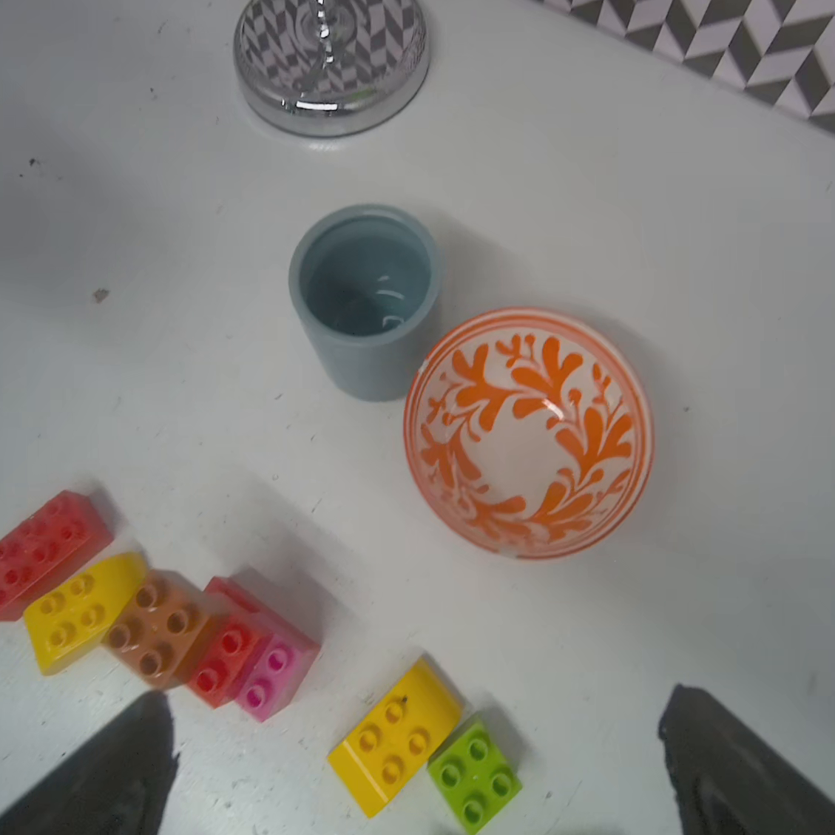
The width across the green square at (475, 776) works out to 3.2 centimetres.
In camera coordinates, the green square at (475, 776) has a depth of 22.3 centimetres.
The scene depth at the yellow brick at (395, 734) is 22.8 centimetres.
